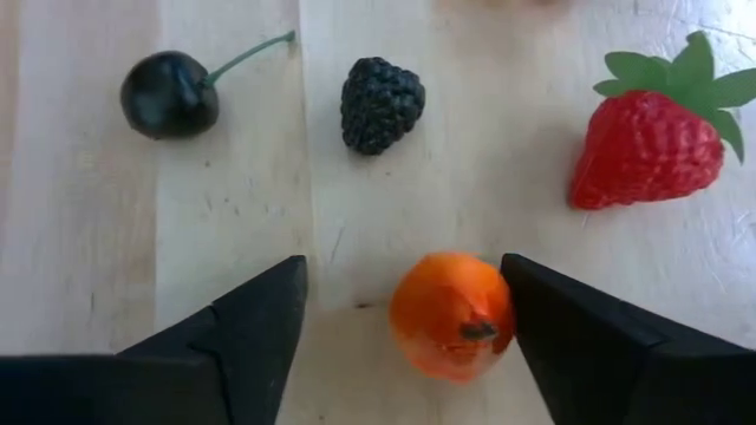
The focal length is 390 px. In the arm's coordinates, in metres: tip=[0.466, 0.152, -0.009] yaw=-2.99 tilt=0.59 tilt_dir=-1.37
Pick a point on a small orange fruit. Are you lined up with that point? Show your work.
Small orange fruit: pixel (451, 318)
Going straight down, the gripper lands at: (413, 275)
Offset right in the image ≈ 0.007 m
Offset up in the image ≈ -0.010 m
Image right, in the arm's axes = (cos(yaw), sin(yaw)) = (cos(-2.99), sin(-2.99)) = (-0.989, -0.151)
Image up, in the arm's axes = (-sin(yaw), cos(yaw)) = (0.151, -0.989)
Move = offset right * image right + offset up * image up = 0.007 * (-0.989, -0.151) + (-0.010) * (0.151, -0.989) = (-0.008, 0.009) m
New position = tip + move = (0.466, 0.152) + (-0.008, 0.009) = (0.458, 0.161) m
Length of the move = sqrt((-0.008)^2 + 0.009^2) = 0.012 m
Lined up (within 0.02 m)? 0.012 < 0.02, so yes
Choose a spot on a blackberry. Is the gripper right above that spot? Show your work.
Blackberry: pixel (382, 105)
Going straight down, the gripper lands at: (413, 275)
Offset right in the image ≈ -0.008 m
Offset up in the image ≈ 0.044 m
Image right, in the arm's axes = (cos(yaw), sin(yaw)) = (cos(-2.99), sin(-2.99)) = (-0.989, -0.151)
Image up, in the arm's axes = (-sin(yaw), cos(yaw)) = (0.151, -0.989)
Move = offset right * image right + offset up * image up = -0.008 * (-0.989, -0.151) + 0.044 * (0.151, -0.989) = (0.015, -0.042) m
New position = tip + move = (0.466, 0.152) + (0.015, -0.042) = (0.481, 0.110) m
Length of the move = sqrt(0.015^2 + (-0.042)^2) = 0.045 m
Lined up (within 0.02 m)? 0.045 >= 0.02, so no
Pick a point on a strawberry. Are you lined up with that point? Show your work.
Strawberry: pixel (644, 144)
Going straight down, the gripper lands at: (413, 275)
Offset right in the image ≈ 0.056 m
Offset up in the image ≈ 0.030 m
Image right, in the arm's axes = (cos(yaw), sin(yaw)) = (cos(-2.99), sin(-2.99)) = (-0.989, -0.151)
Image up, in the arm's axes = (-sin(yaw), cos(yaw)) = (0.151, -0.989)
Move = offset right * image right + offset up * image up = 0.056 * (-0.989, -0.151) + 0.030 * (0.151, -0.989) = (-0.051, -0.038) m
New position = tip + move = (0.466, 0.152) + (-0.051, -0.038) = (0.415, 0.114) m
Length of the move = sqrt((-0.051)^2 + (-0.038)^2) = 0.064 m
Lined up (within 0.02 m)? 0.064 >= 0.02, so no
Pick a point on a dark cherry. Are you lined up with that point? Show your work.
Dark cherry: pixel (169, 96)
Going straight down, the gripper lands at: (413, 275)
Offset right in the image ≈ -0.062 m
Offset up in the image ≈ 0.044 m
Image right, in the arm's axes = (cos(yaw), sin(yaw)) = (cos(-2.99), sin(-2.99)) = (-0.989, -0.151)
Image up, in the arm's axes = (-sin(yaw), cos(yaw)) = (0.151, -0.989)
Move = offset right * image right + offset up * image up = -0.062 * (-0.989, -0.151) + 0.044 * (0.151, -0.989) = (0.068, -0.034) m
New position = tip + move = (0.466, 0.152) + (0.068, -0.034) = (0.534, 0.118) m
Length of the move = sqrt(0.068^2 + (-0.034)^2) = 0.076 m
Lined up (within 0.02 m)? 0.076 >= 0.02, so no
